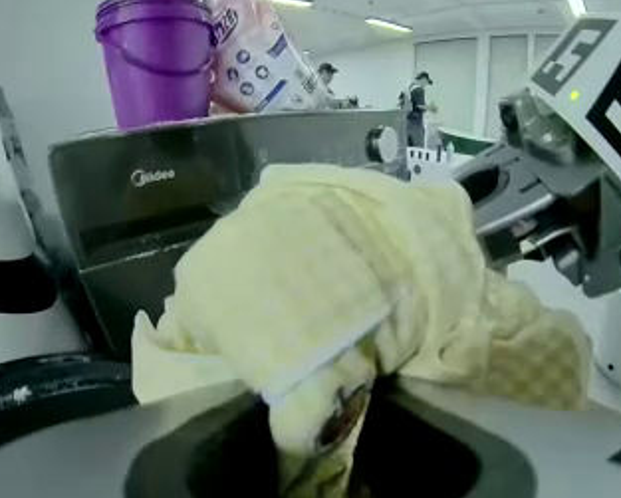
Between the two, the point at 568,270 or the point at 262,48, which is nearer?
the point at 568,270

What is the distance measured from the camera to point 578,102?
0.103 m

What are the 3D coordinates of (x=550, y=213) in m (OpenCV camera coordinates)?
(0.132, -0.018, 0.136)

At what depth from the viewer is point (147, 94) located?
321 millimetres

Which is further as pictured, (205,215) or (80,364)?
(205,215)

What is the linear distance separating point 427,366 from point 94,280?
1.124ft

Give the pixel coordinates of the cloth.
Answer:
(358, 280)

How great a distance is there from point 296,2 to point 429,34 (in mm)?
3026

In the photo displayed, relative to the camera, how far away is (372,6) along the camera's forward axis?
3.741 m

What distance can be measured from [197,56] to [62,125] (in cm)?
140.0

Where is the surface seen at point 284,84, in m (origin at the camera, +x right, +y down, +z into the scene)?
(-0.042, -0.258, 0.426)

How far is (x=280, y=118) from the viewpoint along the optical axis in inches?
14.34

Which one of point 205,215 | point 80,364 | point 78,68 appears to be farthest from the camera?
point 78,68

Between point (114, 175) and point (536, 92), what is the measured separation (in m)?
0.364

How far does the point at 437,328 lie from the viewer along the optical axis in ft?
0.322

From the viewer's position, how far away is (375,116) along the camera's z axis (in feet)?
1.582

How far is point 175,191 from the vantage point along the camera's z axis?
12.49 inches

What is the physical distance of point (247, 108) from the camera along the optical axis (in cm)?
43.6
